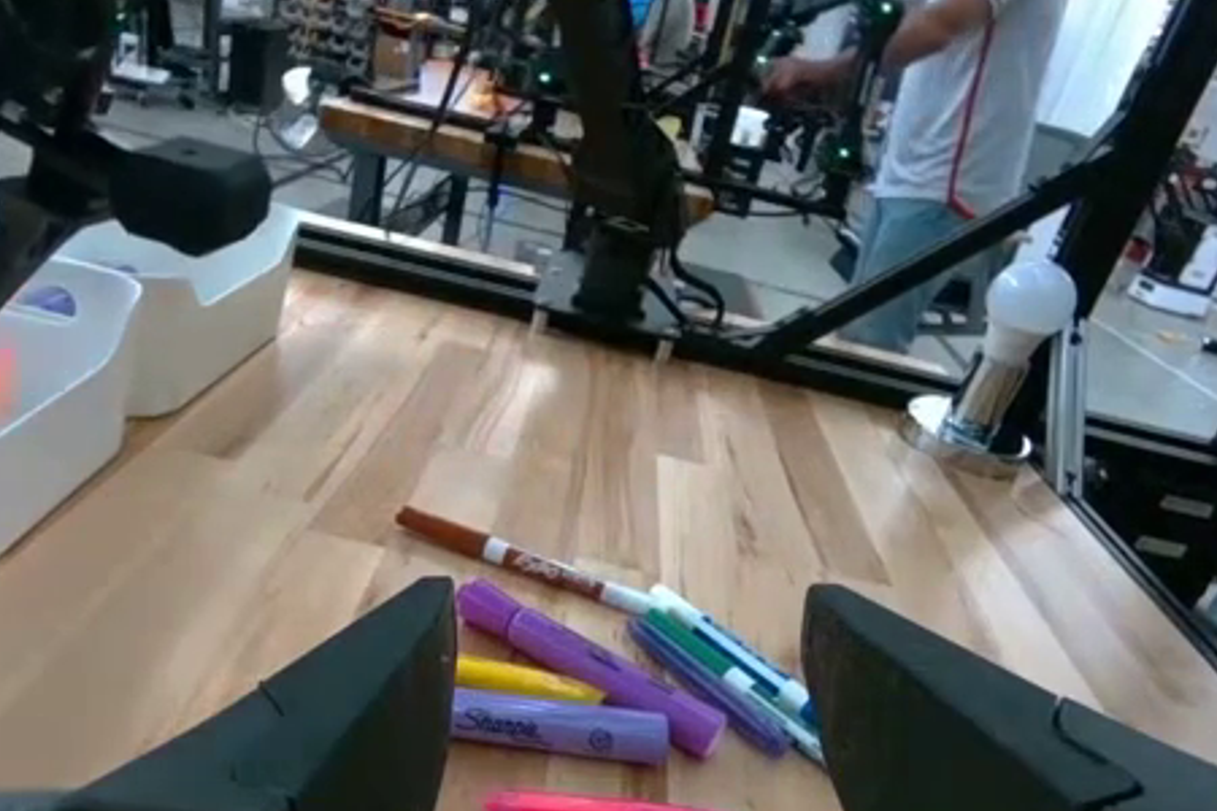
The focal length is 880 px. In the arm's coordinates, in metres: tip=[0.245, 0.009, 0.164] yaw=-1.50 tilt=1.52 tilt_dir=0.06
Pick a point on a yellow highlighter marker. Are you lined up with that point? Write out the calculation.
Yellow highlighter marker: pixel (493, 674)
Going straight down, the gripper lands: below the image
Error right in the image ≈ -0.009 m
Error up in the image ≈ 0.185 m
Image right, in the arm's axes = (cos(yaw), sin(yaw)) = (cos(-1.50), sin(-1.50)) = (0.071, -0.997)
Image up, in the arm's axes = (-sin(yaw), cos(yaw)) = (0.997, 0.071)
Move = error right × image right + error up × image up = -0.009 × (0.071, -0.997) + 0.185 × (0.997, 0.071) = (0.184, 0.022) m
Target = tip + move = (0.245, 0.009) + (0.184, 0.022) = (0.429, 0.031) m
Length of the move = √(0.184² + 0.022²) = 0.185 m
Lined up (within 0.02 m)? 0.185 ≥ 0.02, so no
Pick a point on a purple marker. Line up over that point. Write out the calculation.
Purple marker: pixel (488, 606)
Going straight down, the gripper lands: below the image
Error right in the image ≈ -0.015 m
Error up in the image ≈ 0.224 m
Image right, in the arm's axes = (cos(yaw), sin(yaw)) = (cos(-1.50), sin(-1.50)) = (0.071, -0.997)
Image up, in the arm's axes = (-sin(yaw), cos(yaw)) = (0.997, 0.071)
Move = error right × image right + error up × image up = -0.015 × (0.071, -0.997) + 0.224 × (0.997, 0.071) = (0.222, 0.031) m
Target = tip + move = (0.245, 0.009) + (0.222, 0.031) = (0.467, 0.040) m
Length of the move = √(0.222² + 0.031²) = 0.224 m
Lined up to begin with (within 0.02 m)? 0.224 ≥ 0.02, so no
